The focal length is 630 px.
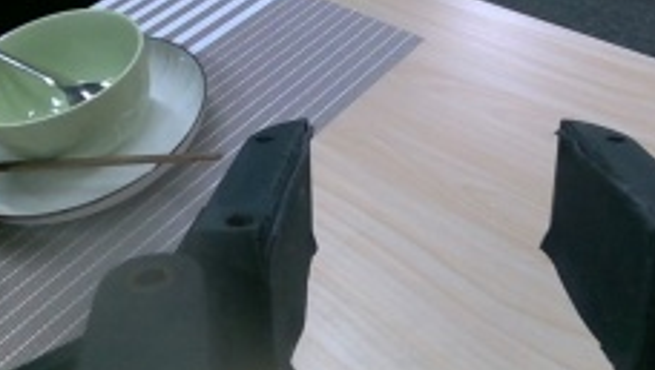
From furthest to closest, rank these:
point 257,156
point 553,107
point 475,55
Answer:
point 475,55 > point 553,107 > point 257,156

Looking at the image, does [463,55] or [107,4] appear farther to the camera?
[107,4]

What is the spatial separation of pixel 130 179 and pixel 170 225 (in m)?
0.050

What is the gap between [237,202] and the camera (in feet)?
0.261

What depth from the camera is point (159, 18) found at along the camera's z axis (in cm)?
56.6

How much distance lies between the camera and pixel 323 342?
0.336 m

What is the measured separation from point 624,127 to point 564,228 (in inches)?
13.35

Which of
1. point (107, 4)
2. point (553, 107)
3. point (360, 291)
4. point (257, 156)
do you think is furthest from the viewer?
point (107, 4)

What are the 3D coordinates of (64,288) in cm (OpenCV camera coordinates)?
(-15.4, 6.0, 38.8)

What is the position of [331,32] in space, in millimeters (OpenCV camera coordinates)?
(4, -127, 513)

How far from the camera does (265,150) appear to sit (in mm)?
93

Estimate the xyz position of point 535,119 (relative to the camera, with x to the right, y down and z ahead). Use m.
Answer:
(0.141, -0.045, 0.411)

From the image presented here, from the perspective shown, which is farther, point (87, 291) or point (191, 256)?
point (87, 291)

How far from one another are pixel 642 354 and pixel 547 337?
0.843 ft

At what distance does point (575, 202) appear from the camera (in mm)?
91

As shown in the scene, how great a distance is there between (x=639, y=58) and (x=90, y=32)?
39.7cm

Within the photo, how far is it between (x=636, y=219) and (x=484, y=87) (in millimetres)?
383

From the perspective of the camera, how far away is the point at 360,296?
349 mm

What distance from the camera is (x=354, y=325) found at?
0.339m

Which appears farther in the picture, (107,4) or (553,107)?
(107,4)

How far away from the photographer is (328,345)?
0.334 metres

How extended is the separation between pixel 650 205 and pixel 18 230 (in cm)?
42.7

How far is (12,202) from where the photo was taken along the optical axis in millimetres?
421
